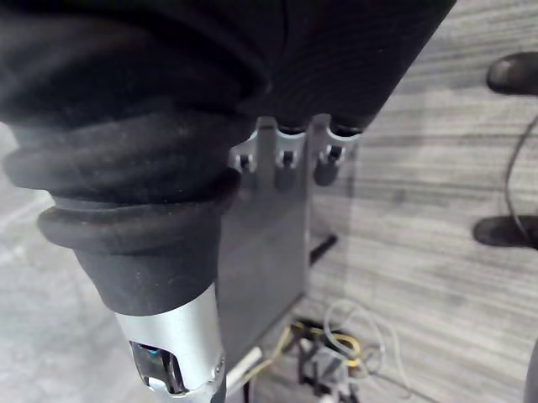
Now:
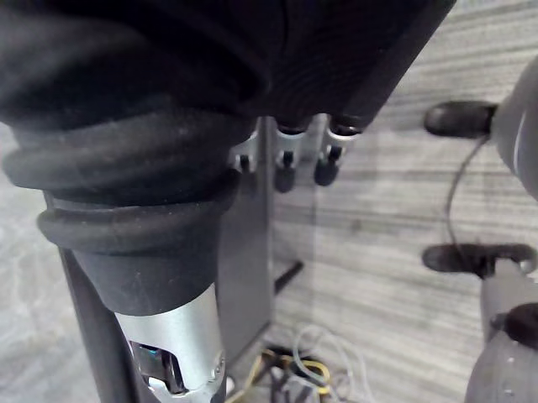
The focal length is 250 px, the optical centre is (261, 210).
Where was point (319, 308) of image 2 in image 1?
[352, 283]
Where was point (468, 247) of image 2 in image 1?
[528, 219]
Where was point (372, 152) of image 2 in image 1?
[423, 114]
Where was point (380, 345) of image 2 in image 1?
[417, 321]
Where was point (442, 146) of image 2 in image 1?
[506, 105]
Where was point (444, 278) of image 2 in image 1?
[496, 253]
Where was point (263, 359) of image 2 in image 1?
[292, 331]
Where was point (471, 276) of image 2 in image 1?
[527, 251]
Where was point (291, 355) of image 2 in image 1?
[321, 328]
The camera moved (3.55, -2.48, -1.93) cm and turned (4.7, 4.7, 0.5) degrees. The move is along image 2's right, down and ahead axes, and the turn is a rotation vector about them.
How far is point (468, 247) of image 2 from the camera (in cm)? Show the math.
Match in image 1: (528, 219)
Lens distortion: too large to triangulate
Depth by eye ~ 53.3 cm
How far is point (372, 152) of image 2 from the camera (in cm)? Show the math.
Match in image 1: (423, 114)
Lens distortion: small
Without the rotation = (423, 114) rotated by (-4.7, -4.7, -0.5) degrees = (391, 139)
Disparity in x = 391 - 372 = 19 px
Pixels from centre = 391 - 261 = 130 px
Depth = (focal length * move right - pixels from centre * move ahead) / disparity = (250 * 3.55 - 130 * (-1.93)) / 19 = (887.5 - (-250.9)) / 19 = 1138.4 / 19 = 59.9 cm
